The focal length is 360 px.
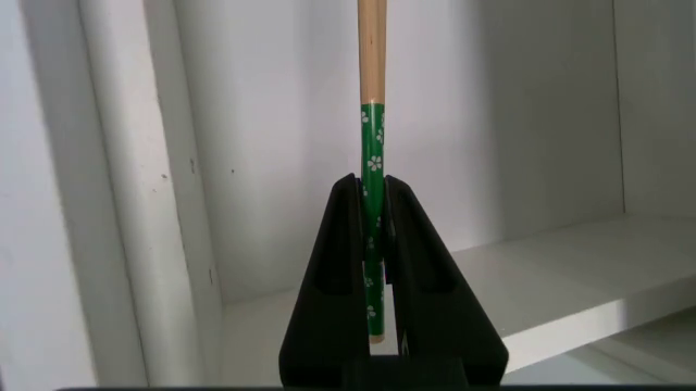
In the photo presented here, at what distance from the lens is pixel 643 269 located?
0.207 m

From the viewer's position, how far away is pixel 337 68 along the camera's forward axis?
0.853ft

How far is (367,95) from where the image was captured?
10.4 cm

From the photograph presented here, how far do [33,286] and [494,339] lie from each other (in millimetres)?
103

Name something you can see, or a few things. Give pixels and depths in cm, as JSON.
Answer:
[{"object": "wooden chopstick", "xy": [371, 65], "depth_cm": 10.2}]

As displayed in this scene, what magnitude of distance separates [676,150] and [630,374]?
23.4 centimetres

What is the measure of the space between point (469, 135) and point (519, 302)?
147mm

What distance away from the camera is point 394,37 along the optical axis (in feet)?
0.880

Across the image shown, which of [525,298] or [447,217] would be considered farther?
[447,217]

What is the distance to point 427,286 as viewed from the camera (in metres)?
0.085

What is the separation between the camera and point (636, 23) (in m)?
0.309

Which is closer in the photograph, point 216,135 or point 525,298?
point 525,298

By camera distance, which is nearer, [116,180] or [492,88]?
[116,180]

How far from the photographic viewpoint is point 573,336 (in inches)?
6.49

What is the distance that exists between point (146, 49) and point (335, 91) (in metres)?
0.161

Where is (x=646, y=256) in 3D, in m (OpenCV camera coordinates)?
(0.196, 0.038, 0.228)

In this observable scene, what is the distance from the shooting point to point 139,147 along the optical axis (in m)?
0.112

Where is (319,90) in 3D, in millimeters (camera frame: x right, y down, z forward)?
(-19, -78, 256)
